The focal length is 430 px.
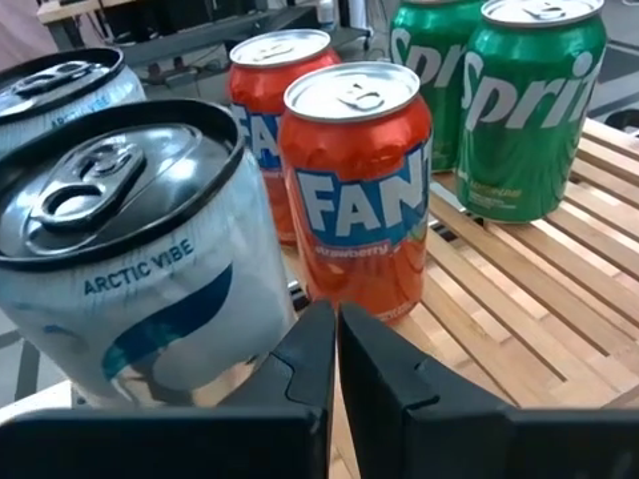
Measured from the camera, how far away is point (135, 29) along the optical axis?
2549 mm

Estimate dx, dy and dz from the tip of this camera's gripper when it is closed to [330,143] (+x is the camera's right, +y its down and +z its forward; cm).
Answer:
(0.0, -5.6, 5.1)

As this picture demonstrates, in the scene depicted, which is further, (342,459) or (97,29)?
(97,29)

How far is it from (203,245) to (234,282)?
0.012 metres

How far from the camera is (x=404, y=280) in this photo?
20.9 cm

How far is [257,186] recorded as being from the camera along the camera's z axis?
0.084 meters

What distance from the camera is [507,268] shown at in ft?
0.840

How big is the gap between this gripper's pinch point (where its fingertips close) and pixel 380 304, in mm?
107

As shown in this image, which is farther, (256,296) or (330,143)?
(330,143)

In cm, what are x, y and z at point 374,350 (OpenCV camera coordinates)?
(1.0, 2.0, 7.6)

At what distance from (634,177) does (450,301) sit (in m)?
0.177

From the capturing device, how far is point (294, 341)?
0.080 m

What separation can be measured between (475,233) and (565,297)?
0.213ft

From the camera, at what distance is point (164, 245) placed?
66 millimetres

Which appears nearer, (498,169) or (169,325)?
(169,325)

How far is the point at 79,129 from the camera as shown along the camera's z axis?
93 millimetres

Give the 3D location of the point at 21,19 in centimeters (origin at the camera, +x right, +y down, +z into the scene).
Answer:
(-253.8, -187.9, 351.4)

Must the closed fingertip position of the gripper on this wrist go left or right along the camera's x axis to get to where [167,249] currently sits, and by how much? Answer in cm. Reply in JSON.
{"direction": "left", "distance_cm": 2.8}

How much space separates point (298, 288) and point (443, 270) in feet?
0.288

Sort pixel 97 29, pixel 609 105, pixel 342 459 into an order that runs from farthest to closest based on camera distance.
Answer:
pixel 97 29
pixel 609 105
pixel 342 459

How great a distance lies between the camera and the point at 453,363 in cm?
21.5

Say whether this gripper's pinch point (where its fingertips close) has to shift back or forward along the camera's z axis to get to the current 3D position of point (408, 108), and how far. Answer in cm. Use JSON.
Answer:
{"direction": "forward", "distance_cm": 5.2}

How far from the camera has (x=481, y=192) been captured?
0.882 feet

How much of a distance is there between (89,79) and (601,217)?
29.2 cm

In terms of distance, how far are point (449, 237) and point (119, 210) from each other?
0.259 meters

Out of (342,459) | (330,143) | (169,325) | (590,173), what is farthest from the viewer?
(590,173)

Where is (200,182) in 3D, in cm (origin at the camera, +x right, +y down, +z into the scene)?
(-2.1, -1.0, 7.5)
